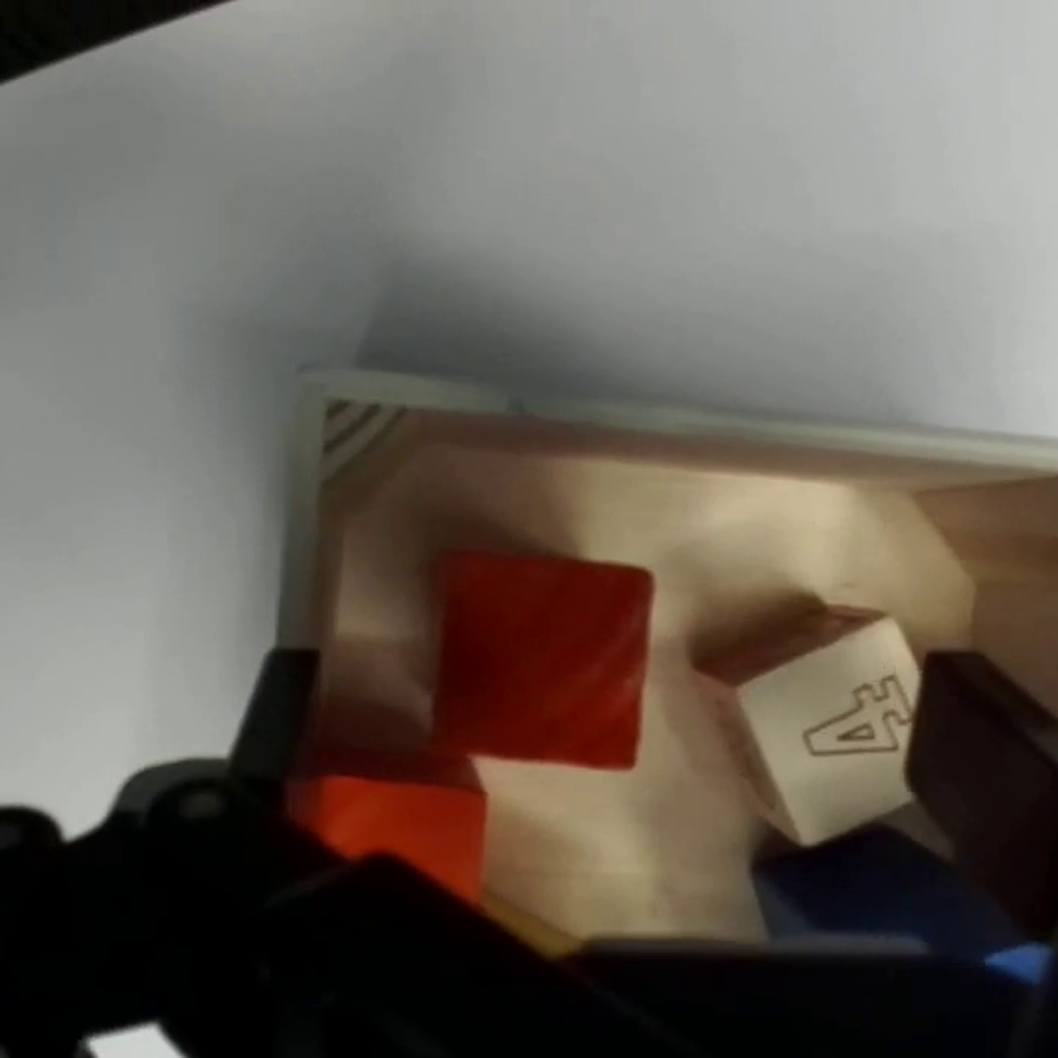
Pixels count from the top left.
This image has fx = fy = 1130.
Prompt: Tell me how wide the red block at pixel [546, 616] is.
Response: 1.3 inches.

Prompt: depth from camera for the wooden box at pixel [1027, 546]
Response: 7.7 inches.

